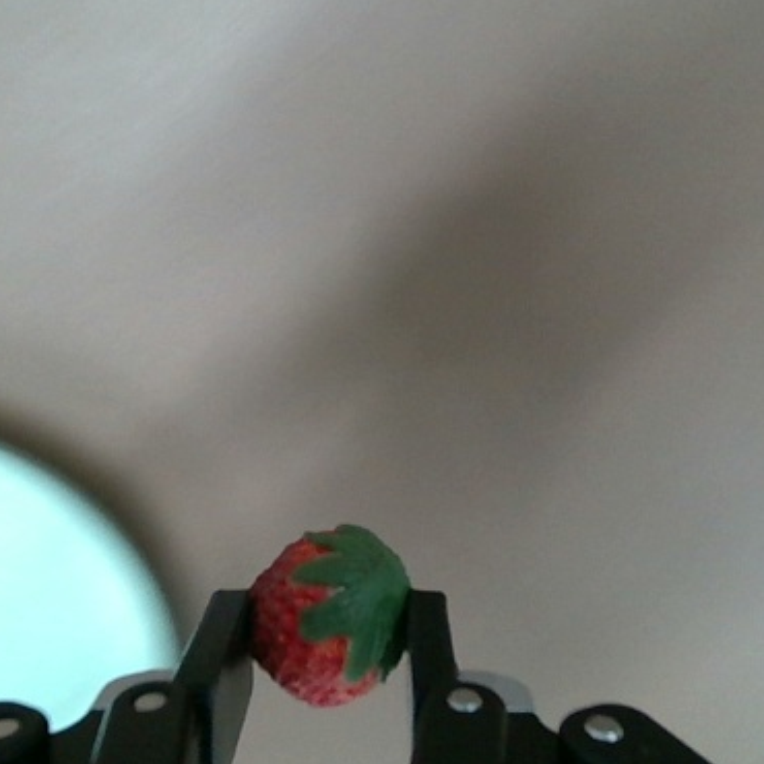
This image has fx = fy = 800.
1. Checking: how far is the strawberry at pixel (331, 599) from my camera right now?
14.3 cm
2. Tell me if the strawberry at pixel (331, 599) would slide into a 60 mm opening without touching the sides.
yes
